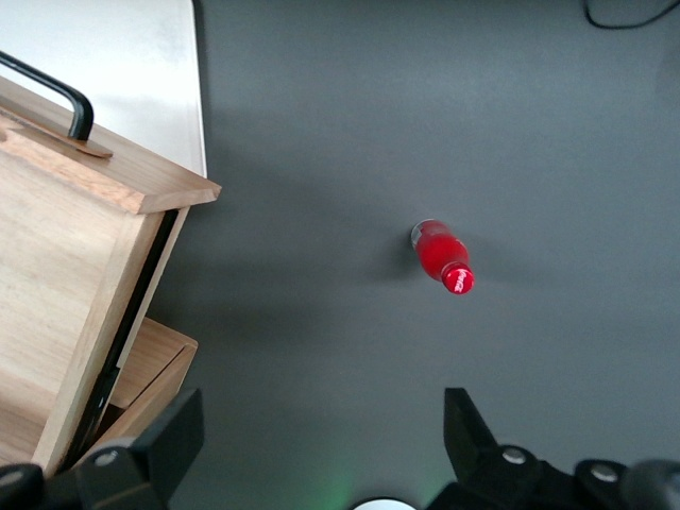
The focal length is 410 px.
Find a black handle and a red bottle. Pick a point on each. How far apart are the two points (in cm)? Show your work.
Black handle: at (83, 114), depth ≈ 28.4 cm
Red bottle: at (442, 254), depth ≈ 42.4 cm
Offset in the image plane ≈ 30.0 cm
Depth offset = 42.4 - 28.4 = 14.0 cm
Total distance = √(offset in the image plane² + depth offset²) = √(30.0² + 14.0²) = 33.1 cm
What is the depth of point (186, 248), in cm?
58.3
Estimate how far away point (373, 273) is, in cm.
58.2
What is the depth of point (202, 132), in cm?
53.6
